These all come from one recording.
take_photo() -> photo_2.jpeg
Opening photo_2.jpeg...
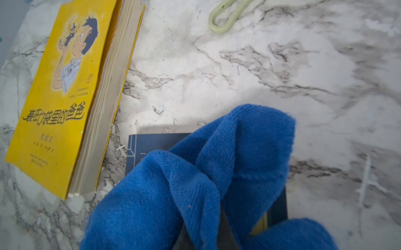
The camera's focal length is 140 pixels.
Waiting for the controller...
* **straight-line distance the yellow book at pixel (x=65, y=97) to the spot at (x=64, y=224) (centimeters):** 12.8
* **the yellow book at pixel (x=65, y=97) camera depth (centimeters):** 15.5
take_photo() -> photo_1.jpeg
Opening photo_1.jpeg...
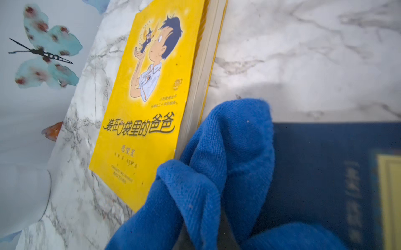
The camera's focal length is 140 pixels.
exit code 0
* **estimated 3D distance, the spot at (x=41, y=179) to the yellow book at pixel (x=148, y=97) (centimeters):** 28.4
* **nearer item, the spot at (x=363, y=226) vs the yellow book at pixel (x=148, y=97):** spot at (x=363, y=226)
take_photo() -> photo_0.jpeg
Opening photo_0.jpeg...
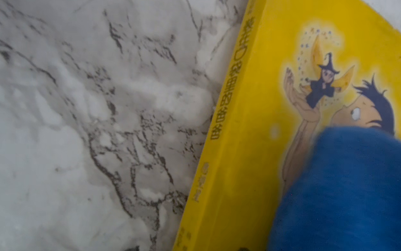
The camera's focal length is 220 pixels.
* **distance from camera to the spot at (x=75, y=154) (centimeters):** 8.3
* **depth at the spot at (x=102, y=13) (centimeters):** 8.8
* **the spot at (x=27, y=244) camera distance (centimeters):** 7.5
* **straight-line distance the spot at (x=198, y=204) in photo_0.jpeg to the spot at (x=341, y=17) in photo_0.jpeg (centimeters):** 11.8
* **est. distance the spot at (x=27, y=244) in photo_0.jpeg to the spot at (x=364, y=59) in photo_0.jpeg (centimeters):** 18.3
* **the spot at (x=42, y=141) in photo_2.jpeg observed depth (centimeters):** 15.3
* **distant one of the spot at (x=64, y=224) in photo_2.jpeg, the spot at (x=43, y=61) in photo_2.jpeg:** spot at (x=43, y=61) in photo_2.jpeg
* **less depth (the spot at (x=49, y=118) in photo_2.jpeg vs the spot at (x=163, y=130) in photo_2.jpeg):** spot at (x=163, y=130) in photo_2.jpeg
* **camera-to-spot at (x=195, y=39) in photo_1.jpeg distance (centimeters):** 12.4
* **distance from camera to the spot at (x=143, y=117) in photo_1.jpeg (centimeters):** 14.3
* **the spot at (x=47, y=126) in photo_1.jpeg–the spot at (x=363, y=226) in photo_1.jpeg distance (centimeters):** 51.3
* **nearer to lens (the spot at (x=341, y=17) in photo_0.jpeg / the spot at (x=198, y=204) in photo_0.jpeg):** spot at (x=198, y=204) in photo_0.jpeg
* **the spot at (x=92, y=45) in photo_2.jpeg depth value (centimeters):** 15.0
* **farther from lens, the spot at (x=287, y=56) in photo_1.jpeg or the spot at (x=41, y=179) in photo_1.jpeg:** spot at (x=41, y=179) in photo_1.jpeg
